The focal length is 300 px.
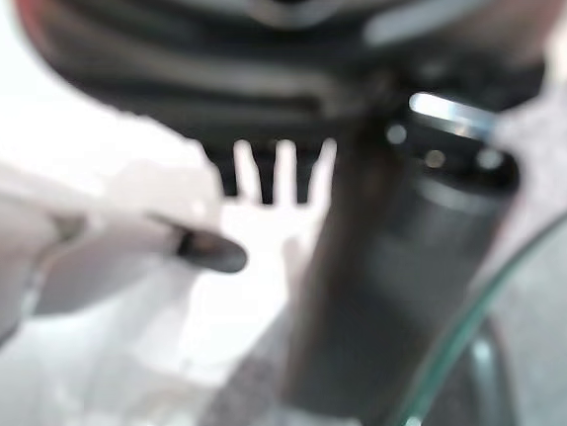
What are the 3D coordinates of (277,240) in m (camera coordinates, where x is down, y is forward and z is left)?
(0.050, 0.529, 0.011)

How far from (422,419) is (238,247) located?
1.191ft

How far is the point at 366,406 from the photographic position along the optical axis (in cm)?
7.8

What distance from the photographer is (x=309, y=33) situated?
0.043 meters

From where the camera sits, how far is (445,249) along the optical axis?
4.9 cm

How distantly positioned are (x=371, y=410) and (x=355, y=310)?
1.35 inches

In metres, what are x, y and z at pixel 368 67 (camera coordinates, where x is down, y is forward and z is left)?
(-0.022, 0.047, -0.013)

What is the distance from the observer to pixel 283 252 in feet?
1.729

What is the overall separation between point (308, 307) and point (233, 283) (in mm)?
445

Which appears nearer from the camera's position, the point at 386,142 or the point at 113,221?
the point at 386,142

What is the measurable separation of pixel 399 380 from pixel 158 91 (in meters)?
0.079

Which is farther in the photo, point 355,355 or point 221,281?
point 221,281

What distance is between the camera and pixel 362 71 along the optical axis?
1.88 inches

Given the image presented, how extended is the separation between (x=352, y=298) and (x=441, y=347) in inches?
4.18

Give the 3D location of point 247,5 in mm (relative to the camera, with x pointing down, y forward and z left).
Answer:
(-27, 42, 5)

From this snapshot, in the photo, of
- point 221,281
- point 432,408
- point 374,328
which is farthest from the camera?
point 221,281

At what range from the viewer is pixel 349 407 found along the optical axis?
0.266ft

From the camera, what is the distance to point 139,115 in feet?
0.208

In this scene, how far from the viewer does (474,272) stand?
5.3cm

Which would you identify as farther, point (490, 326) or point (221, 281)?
point (221, 281)

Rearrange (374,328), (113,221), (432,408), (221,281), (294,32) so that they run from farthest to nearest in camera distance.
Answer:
1. (221,281)
2. (113,221)
3. (432,408)
4. (374,328)
5. (294,32)

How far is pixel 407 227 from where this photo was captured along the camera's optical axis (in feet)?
0.166
